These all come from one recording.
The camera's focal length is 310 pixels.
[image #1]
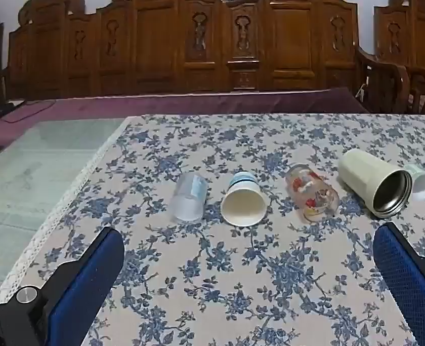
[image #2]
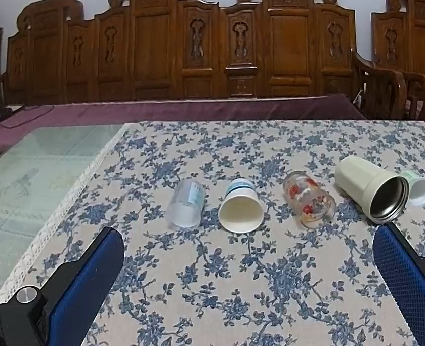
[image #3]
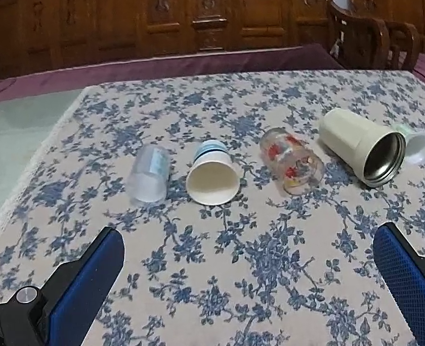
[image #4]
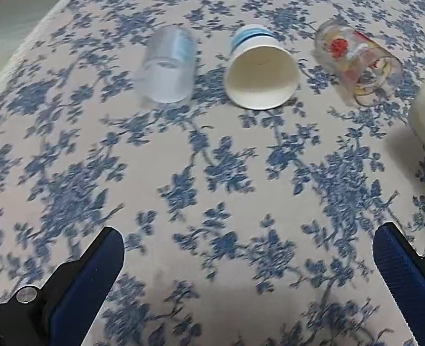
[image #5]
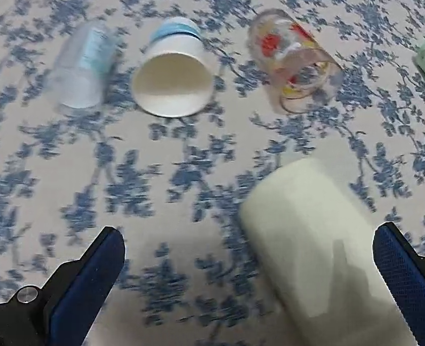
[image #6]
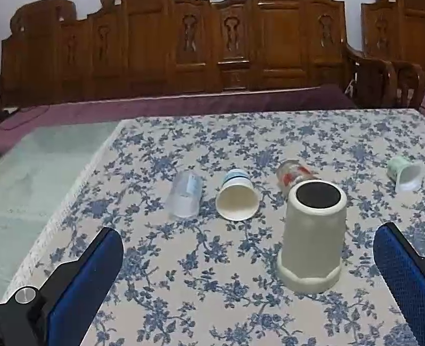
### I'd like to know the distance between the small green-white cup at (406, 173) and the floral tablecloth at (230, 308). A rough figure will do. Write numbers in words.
forty-one centimetres

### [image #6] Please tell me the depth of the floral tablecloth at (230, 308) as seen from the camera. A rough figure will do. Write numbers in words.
thirty-eight centimetres

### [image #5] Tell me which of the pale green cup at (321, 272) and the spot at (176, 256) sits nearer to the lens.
the pale green cup at (321, 272)

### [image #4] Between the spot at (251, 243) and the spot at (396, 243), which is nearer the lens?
the spot at (396, 243)

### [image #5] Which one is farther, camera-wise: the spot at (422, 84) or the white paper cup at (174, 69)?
the spot at (422, 84)

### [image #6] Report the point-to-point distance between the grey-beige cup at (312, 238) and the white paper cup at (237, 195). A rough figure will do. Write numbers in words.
nineteen centimetres

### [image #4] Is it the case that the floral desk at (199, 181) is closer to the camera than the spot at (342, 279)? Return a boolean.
false

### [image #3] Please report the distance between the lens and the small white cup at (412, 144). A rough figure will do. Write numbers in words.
forty-four centimetres

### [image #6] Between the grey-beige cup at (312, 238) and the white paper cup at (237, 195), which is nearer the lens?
the grey-beige cup

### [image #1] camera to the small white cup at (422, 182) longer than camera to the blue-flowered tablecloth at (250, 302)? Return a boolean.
true

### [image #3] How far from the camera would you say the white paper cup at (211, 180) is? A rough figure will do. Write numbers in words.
forty-one centimetres

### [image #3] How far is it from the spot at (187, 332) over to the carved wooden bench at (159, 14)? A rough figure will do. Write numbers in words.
one hundred thirty-nine centimetres

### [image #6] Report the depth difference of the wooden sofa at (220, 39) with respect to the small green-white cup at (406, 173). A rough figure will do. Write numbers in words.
ninety-six centimetres

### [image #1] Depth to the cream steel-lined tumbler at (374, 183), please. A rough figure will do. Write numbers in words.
forty-five centimetres

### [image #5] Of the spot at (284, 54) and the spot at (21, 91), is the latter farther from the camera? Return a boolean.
true

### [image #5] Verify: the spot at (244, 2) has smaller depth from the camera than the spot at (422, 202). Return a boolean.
false

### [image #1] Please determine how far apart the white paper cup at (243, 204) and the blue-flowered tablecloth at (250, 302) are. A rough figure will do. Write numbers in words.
sixteen centimetres

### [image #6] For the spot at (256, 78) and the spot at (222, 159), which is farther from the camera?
the spot at (256, 78)

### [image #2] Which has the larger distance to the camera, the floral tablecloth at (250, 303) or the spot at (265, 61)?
the spot at (265, 61)

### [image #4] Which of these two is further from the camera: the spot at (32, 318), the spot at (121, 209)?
the spot at (121, 209)

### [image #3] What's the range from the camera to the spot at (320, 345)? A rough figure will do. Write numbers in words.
twenty-six centimetres

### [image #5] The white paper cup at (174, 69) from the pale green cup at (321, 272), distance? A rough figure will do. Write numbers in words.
nineteen centimetres

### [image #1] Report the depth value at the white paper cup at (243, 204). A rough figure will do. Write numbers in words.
forty-nine centimetres

